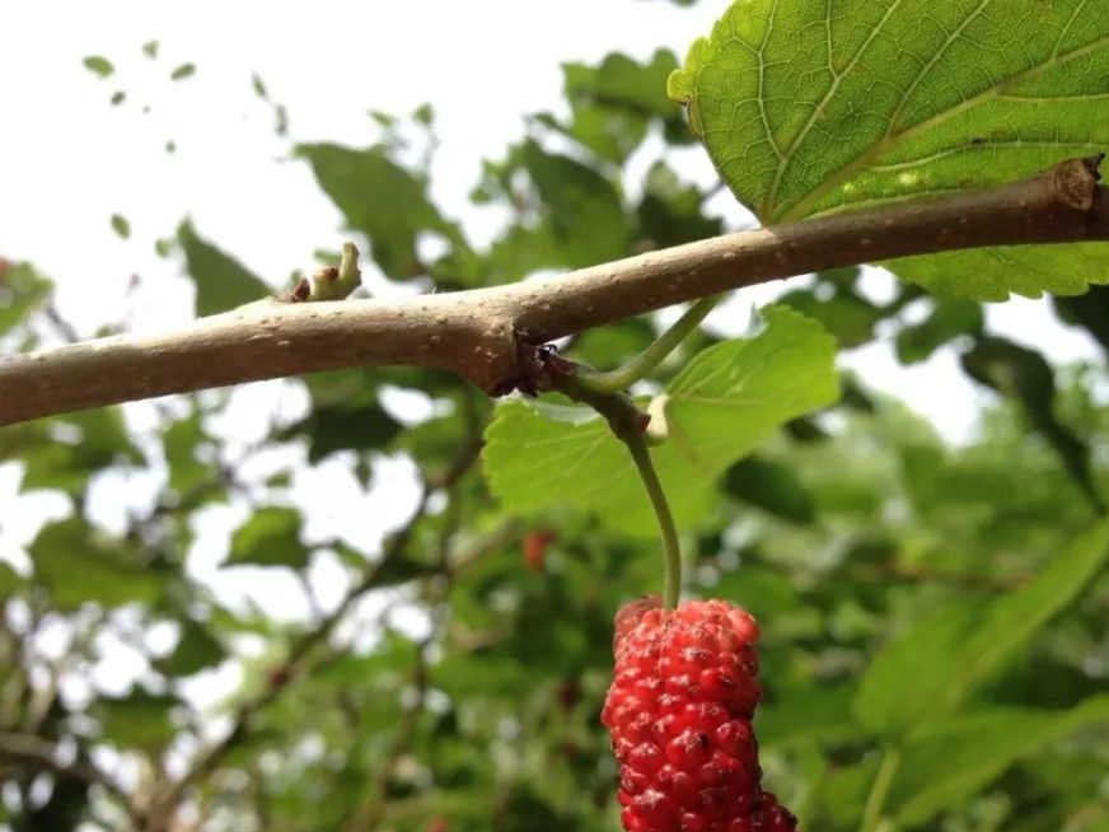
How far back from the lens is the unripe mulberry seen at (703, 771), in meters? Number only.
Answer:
0.132
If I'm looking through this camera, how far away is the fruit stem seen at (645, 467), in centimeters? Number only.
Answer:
13.6
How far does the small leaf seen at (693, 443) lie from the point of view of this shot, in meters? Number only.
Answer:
0.161
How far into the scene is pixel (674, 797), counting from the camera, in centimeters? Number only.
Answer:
13.2
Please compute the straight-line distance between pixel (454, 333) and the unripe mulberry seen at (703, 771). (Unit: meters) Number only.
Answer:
0.035
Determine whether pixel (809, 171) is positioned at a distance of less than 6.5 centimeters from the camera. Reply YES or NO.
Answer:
NO.
